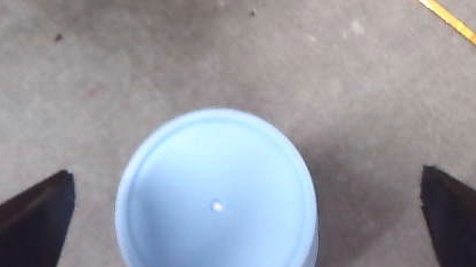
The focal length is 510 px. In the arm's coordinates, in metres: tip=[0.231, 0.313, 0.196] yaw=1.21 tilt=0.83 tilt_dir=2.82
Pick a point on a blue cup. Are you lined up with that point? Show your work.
Blue cup: pixel (217, 211)
Spot straight below the gripper: (256, 226)
Error right in the picture: about -0.013 m
Error up in the picture: about 0.005 m
Picture right, in the arm's axes = (cos(yaw), sin(yaw)) = (cos(1.21), sin(1.21)) = (0.353, 0.936)
Picture up, in the arm's axes = (-sin(yaw), cos(yaw)) = (-0.936, 0.353)
Move = error right * picture right + error up * picture up = -0.013 * (0.353, 0.936) + 0.005 * (-0.936, 0.353) = (-0.009, -0.010) m
Target = tip + move = (0.231, 0.313) + (-0.009, -0.010) = (0.222, 0.303) m
Length of the move = sqrt((-0.009)^2 + (-0.010)^2) = 0.013 m
Lined up (within 0.02 m)? 0.013 < 0.02, so yes
